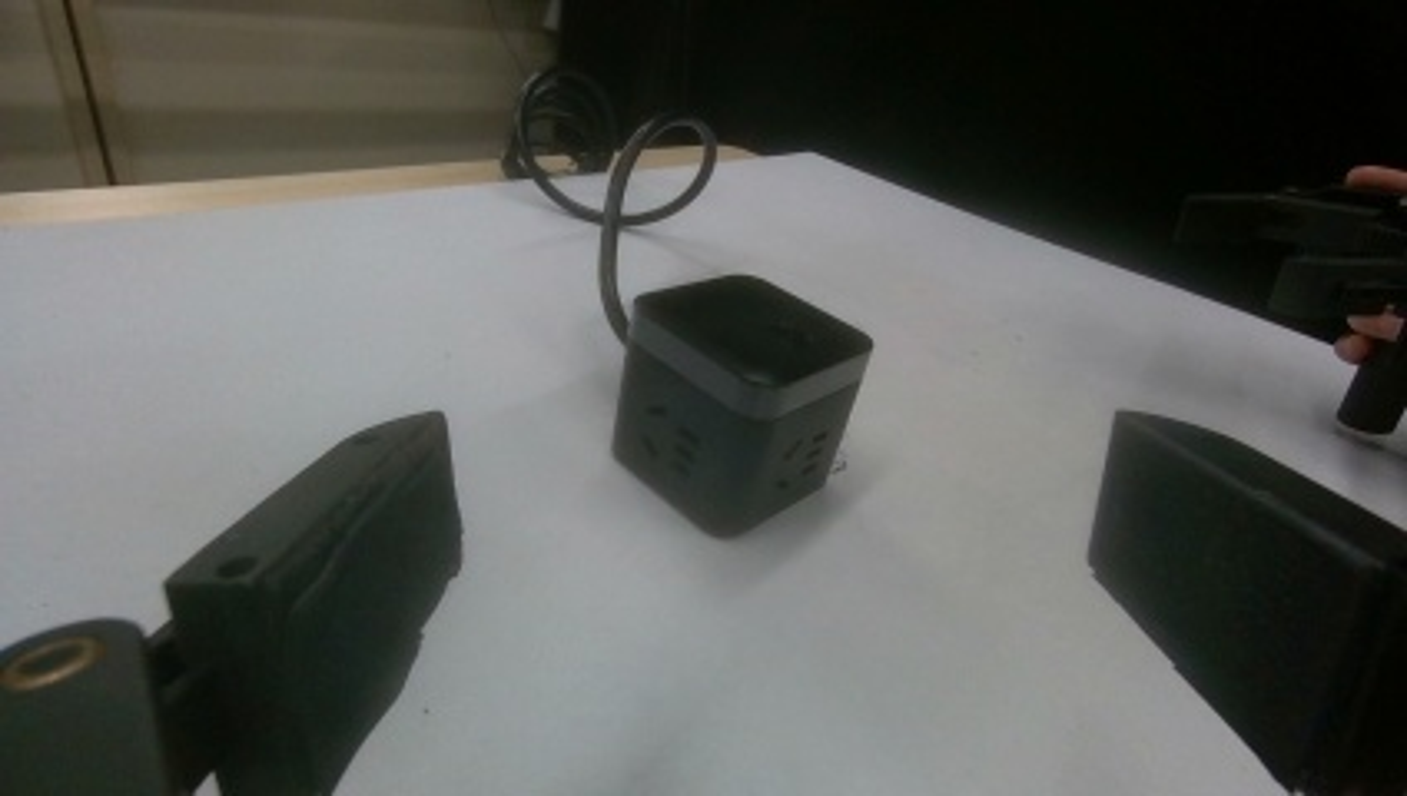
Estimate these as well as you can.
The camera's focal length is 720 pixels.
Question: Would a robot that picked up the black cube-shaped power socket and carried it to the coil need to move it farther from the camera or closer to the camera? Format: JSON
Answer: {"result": "farther"}

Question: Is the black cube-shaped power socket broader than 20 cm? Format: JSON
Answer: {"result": false}

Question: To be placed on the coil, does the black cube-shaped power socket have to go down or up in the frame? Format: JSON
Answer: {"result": "up"}

